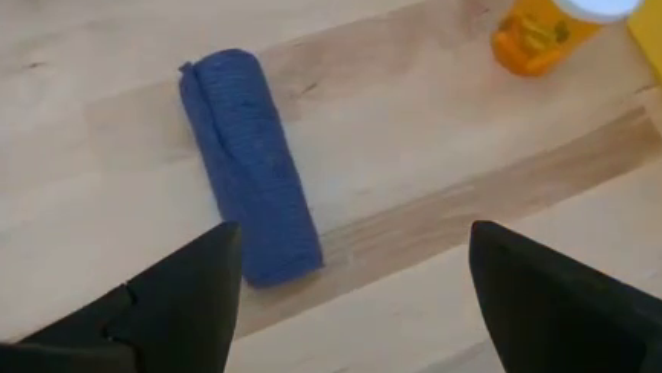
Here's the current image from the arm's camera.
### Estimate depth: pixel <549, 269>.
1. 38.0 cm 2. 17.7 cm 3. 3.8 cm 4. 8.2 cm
4

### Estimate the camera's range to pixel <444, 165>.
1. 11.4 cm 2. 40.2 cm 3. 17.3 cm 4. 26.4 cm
4

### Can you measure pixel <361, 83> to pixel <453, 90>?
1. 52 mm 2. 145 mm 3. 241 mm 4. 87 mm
1

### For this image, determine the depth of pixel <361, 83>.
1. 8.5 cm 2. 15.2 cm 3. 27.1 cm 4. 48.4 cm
3

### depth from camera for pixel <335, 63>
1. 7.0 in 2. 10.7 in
2

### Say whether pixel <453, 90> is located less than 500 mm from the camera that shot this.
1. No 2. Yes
2

